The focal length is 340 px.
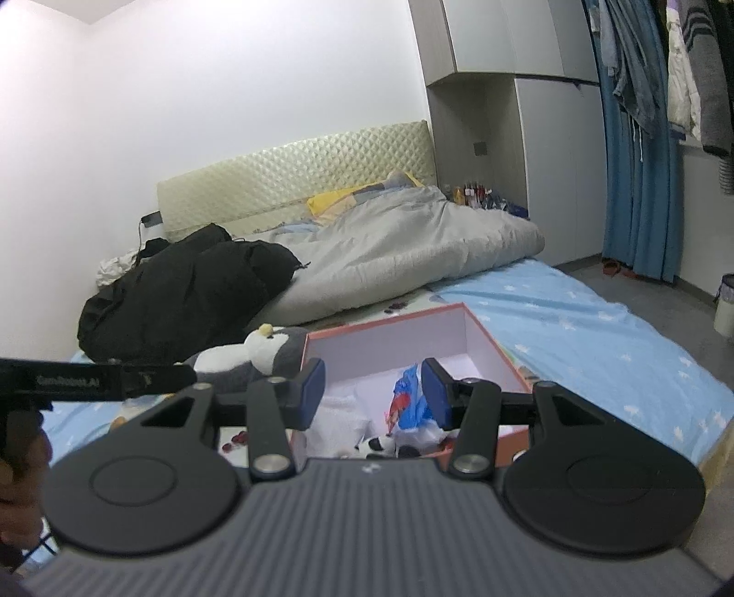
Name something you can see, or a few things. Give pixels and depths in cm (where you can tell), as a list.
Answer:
- black coat (183,294): 77.7 cm
- open pink box (496,348): 48.9 cm
- grey duvet (404,243)
- small panda plush (378,444): 42.1 cm
- light blue sheet (596,331): 62.0 cm
- blue plastic bag (408,399)

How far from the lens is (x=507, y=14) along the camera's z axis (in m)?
1.352

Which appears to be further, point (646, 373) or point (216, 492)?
point (646, 373)

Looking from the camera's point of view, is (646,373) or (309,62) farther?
(309,62)

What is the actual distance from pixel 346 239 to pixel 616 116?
1962 millimetres

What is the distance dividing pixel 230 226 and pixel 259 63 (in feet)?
3.588

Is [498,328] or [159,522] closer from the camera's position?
[159,522]

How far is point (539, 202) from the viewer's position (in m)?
1.844

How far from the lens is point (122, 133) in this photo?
171.6 centimetres

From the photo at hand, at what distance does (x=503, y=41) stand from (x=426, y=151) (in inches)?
34.26

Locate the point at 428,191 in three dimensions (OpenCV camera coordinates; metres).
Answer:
(0.275, -0.466, 1.642)

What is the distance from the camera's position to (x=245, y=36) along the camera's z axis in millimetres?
1675

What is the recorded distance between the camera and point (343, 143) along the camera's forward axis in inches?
77.22

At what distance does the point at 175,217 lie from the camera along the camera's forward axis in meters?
1.933

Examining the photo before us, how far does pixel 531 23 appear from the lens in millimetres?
1381

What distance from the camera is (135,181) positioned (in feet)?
6.094

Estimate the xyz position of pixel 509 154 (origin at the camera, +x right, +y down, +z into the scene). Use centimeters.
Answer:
(84.1, -80.6, 187.6)

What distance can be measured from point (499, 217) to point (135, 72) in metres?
2.480
